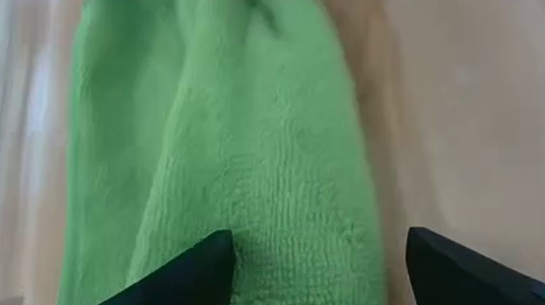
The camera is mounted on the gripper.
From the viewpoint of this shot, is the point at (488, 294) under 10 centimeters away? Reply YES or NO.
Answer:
YES
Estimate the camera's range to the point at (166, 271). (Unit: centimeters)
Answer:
7.8 centimeters
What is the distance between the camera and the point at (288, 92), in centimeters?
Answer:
12.6 centimeters
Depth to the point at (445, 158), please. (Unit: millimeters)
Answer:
125 millimeters
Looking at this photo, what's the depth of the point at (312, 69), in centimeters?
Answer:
13.0 centimeters
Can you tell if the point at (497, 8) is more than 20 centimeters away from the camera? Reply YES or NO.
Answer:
NO
